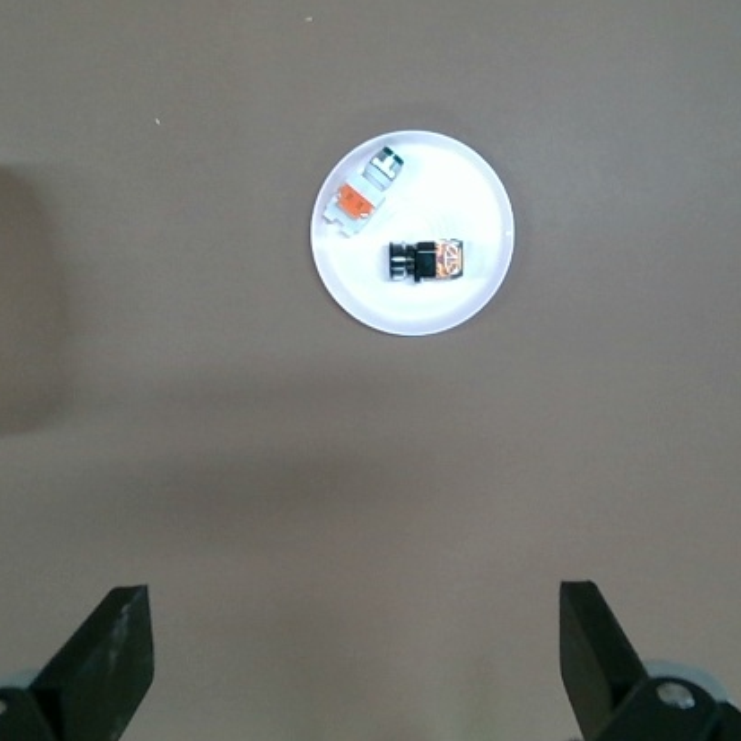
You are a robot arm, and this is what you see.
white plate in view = Yes
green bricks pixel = Not in frame
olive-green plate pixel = No olive-green plate visible
